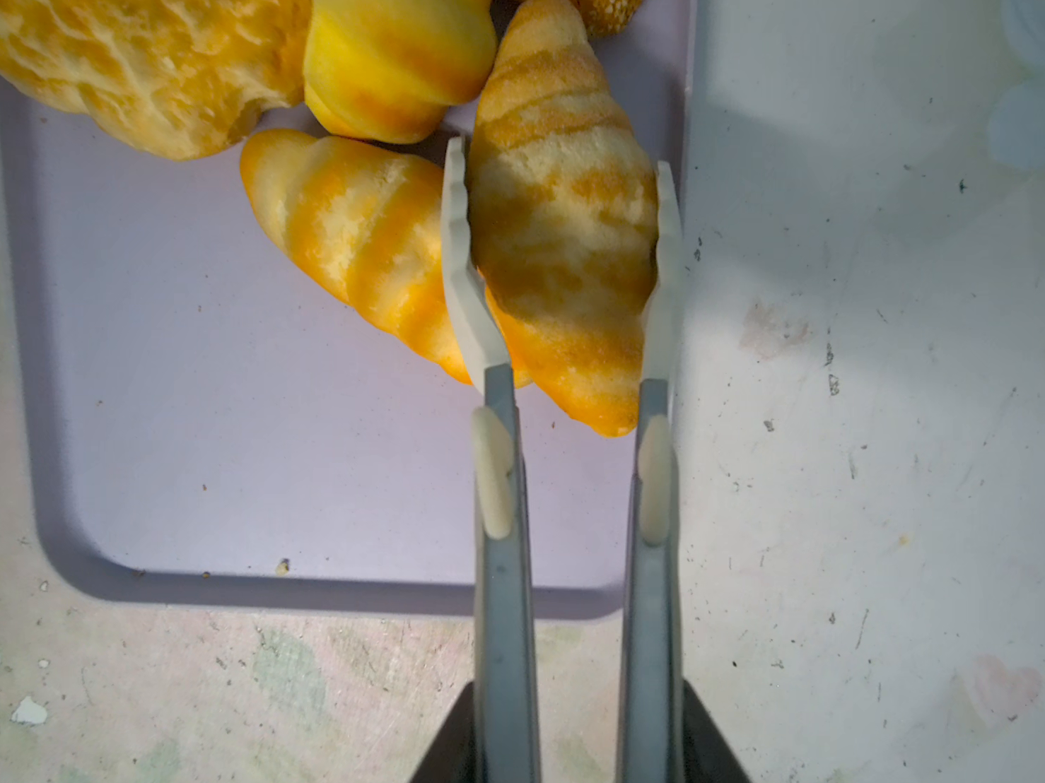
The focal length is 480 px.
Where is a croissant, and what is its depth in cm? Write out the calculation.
Location: (343, 198)
Opposite edges: (335, 296), (424, 160)
Size in pixels = √((424 − 335)² + (296 − 160)²) = 163 px
True size ≈ 5.6 cm
Distance from the camera = focal length × true size ÷ size in pixels = 480 × 5.6 ÷ 163 = 16.5 cm
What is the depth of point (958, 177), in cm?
20.2
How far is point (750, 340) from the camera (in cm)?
20.9
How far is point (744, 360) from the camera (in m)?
0.210
